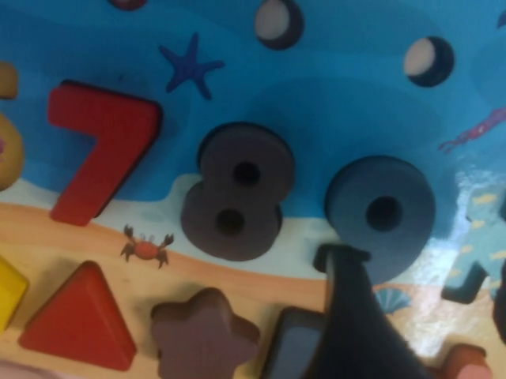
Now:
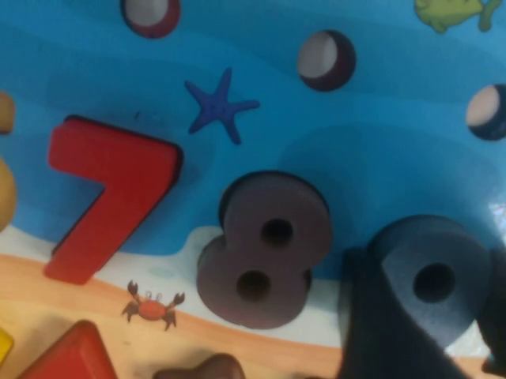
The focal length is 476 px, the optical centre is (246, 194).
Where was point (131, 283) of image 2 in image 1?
[127, 226]
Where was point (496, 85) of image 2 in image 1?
[430, 37]
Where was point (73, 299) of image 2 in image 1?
[79, 243]
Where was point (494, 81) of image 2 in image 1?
[427, 34]
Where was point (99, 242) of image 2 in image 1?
[95, 189]
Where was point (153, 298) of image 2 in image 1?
[147, 239]
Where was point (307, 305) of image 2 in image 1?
[280, 240]
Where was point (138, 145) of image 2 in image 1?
[123, 103]
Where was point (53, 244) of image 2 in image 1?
[58, 194]
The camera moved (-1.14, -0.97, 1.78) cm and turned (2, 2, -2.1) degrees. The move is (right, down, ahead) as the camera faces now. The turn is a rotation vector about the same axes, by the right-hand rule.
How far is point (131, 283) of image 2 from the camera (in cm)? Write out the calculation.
Match in image 1: (127, 226)
Lens distortion: small
Corrected for the turn = (127, 226) rotated by (-2, -2, 2.1) degrees = (107, 238)
Parallax in y = 238 − 283 = -45 px
Pixels from centre = 238 − 194 = 44 px
Depth = (focal length × move down − pixels from centre × move ahead) / parallax = (476 × (-0.97) − 44 × 1.78) / (-45) = (-461.72 − 78.32) / (-45) = -540.04 / (-45) = 12.0 cm
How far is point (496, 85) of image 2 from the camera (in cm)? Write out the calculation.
Match in image 1: (430, 37)
Lens distortion: small
Corrected for the turn = (430, 37) rotated by (-2, -2, 2.1) degrees = (415, 63)
Parallax in x = 415 − 496 = -81 px
Pixels from centre = 415 − 246 = 169 px
Depth = (focal length × move right − pixels from centre × move ahead) / parallax = (476 × (-1.14) − 169 × 1.78) / (-81) = (-542.64 − 300.82) / (-81) = -843.46 / (-81) = 10.4 cm
